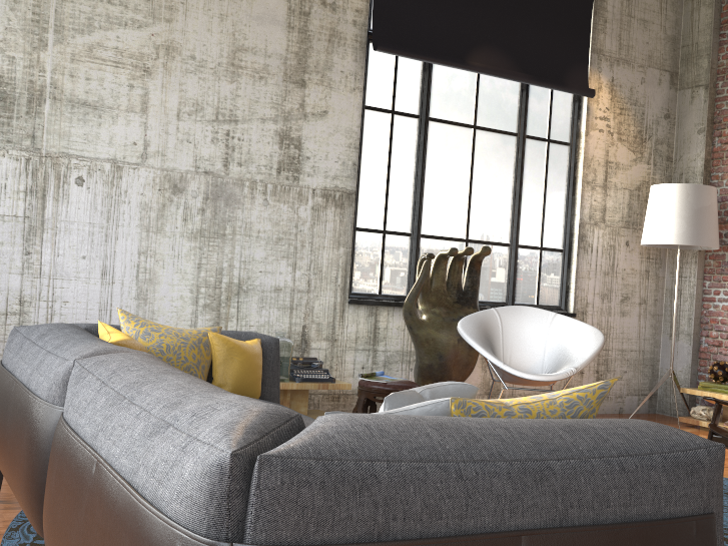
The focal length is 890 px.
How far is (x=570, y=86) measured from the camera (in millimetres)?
8388

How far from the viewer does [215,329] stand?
162 inches

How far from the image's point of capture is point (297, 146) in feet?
23.3

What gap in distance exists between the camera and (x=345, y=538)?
1.58 metres

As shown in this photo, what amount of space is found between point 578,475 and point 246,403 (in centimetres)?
71

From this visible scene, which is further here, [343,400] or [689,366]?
[689,366]

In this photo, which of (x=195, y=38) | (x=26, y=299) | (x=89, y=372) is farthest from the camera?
(x=195, y=38)

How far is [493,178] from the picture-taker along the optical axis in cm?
826

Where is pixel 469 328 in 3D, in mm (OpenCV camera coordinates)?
(760, 399, 6486)

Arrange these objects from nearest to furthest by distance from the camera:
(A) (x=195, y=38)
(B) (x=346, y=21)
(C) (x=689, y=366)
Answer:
(A) (x=195, y=38) → (B) (x=346, y=21) → (C) (x=689, y=366)

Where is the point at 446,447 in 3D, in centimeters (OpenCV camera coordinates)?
(16, 35, 178)

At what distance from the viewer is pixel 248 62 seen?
270 inches

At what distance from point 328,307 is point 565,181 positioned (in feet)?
9.53

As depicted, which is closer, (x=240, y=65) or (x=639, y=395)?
(x=240, y=65)

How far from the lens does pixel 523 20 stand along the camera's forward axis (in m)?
8.23

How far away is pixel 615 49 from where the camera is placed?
887 centimetres

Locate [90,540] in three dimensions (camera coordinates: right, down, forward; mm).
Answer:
(-633, 619, 2033)

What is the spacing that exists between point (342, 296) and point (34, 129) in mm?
2746

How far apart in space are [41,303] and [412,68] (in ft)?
12.2

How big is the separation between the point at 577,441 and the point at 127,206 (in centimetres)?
500

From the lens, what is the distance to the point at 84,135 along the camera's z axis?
6212 mm

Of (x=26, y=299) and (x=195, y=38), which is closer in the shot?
(x=26, y=299)

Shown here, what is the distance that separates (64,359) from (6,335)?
3373 mm
